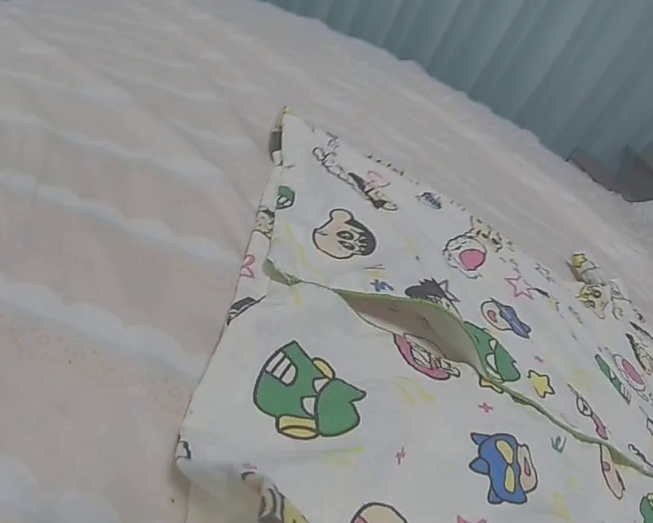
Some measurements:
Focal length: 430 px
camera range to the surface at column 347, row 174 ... 37.0 cm.
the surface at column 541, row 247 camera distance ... 52.3 cm.
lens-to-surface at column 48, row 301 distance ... 15.7 cm.
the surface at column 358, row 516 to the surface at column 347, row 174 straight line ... 28.4 cm.
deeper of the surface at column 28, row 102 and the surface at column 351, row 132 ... The surface at column 351, row 132.
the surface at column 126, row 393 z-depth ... 14.1 cm.
